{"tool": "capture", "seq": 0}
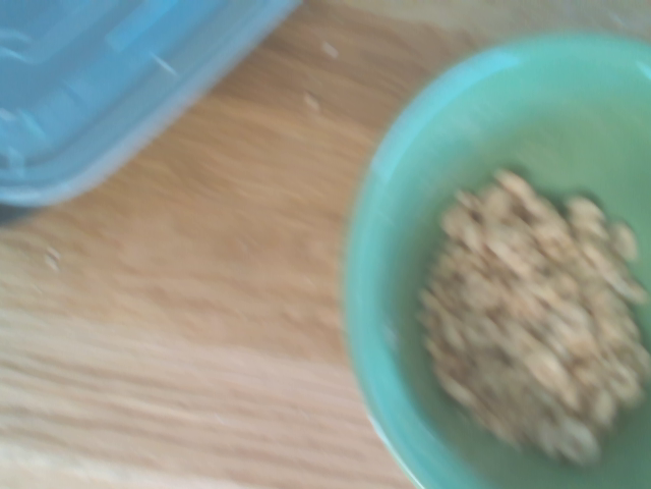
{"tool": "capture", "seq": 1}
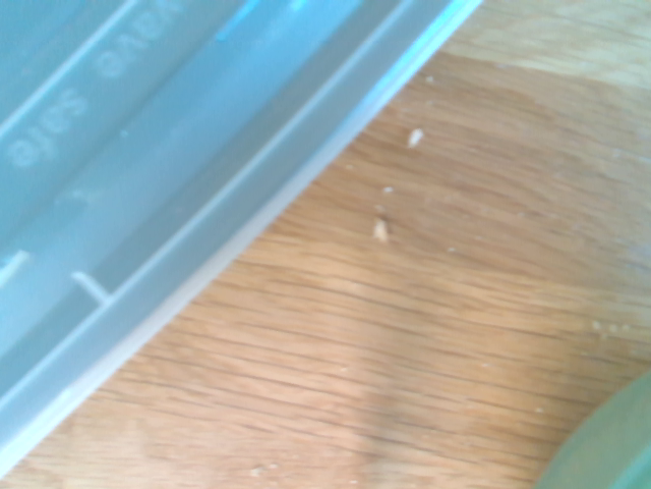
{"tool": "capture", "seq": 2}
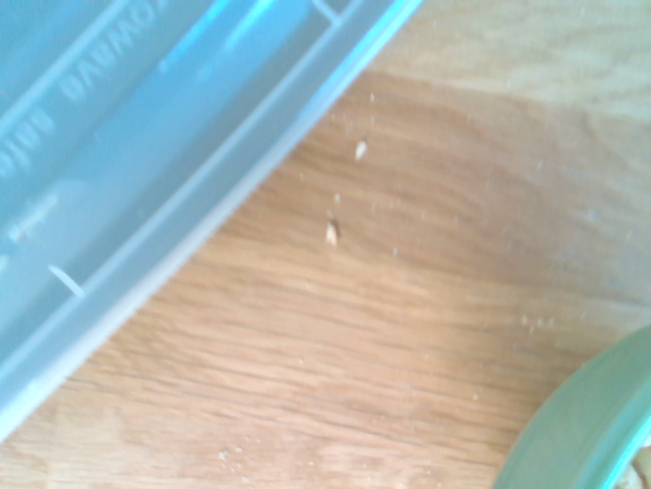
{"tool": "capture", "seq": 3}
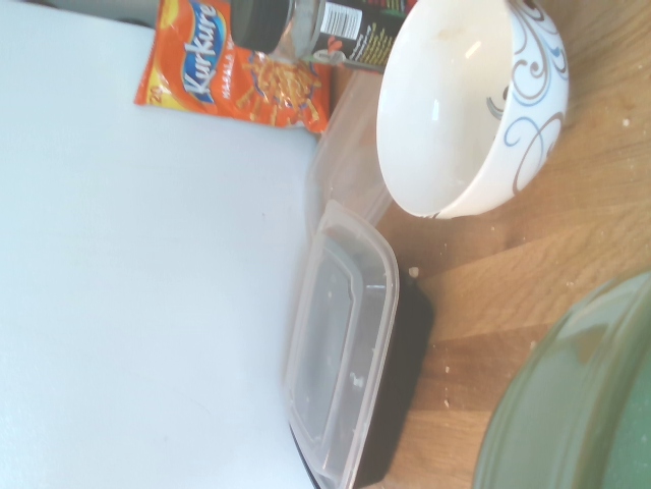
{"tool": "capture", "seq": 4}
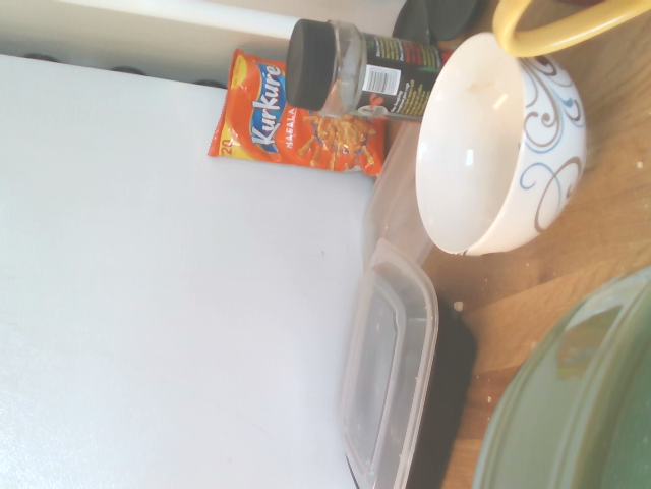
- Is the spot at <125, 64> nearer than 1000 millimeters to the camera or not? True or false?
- True
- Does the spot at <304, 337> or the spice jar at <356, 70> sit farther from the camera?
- The spot at <304, 337>
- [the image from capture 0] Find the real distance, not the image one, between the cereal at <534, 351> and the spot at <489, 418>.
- 32 millimeters
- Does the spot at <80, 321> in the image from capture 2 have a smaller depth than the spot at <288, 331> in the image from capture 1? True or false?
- True
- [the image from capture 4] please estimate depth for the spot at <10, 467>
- 558 millimeters
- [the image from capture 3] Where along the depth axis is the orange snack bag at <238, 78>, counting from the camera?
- 658 millimeters
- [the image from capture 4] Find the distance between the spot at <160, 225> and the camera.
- 671 millimeters
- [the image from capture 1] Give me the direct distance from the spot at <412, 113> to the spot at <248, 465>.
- 92 millimeters
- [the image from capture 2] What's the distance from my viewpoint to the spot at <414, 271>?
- 165 millimeters
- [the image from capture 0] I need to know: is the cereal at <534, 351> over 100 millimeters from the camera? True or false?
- True
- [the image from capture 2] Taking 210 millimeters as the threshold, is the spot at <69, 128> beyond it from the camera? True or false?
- False
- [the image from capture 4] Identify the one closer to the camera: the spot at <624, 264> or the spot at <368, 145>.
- The spot at <624, 264>
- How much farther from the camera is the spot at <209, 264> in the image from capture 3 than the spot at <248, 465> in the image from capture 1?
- 485 millimeters
